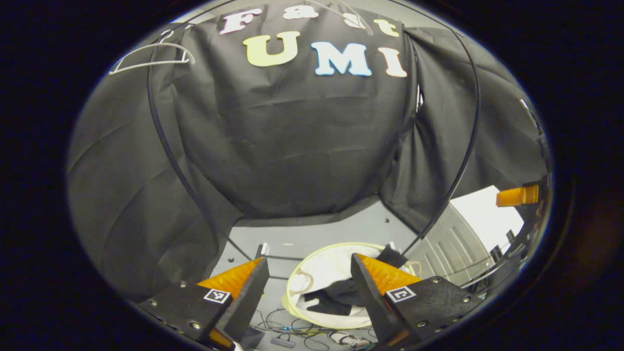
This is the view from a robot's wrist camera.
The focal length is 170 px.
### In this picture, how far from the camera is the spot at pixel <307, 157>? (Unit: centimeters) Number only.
86.1

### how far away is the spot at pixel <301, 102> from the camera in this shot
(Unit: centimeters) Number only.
73.7

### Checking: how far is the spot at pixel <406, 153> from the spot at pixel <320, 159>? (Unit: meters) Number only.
0.640

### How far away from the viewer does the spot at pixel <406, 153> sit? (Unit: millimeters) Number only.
1004

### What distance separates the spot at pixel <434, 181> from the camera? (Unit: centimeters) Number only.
91.5

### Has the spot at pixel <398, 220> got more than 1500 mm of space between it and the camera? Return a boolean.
False

